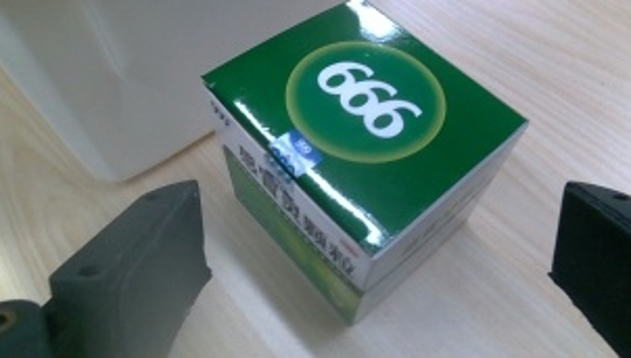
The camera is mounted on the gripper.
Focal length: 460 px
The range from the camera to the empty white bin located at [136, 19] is 15.6 centimetres.
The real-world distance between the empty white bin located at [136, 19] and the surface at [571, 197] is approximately 14.3 centimetres.
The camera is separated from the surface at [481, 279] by 19.9 centimetres.
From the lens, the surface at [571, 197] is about 9.0 centimetres away.
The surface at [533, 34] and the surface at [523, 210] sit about 13.3 centimetres from each other.
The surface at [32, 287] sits 19.4 centimetres from the camera.
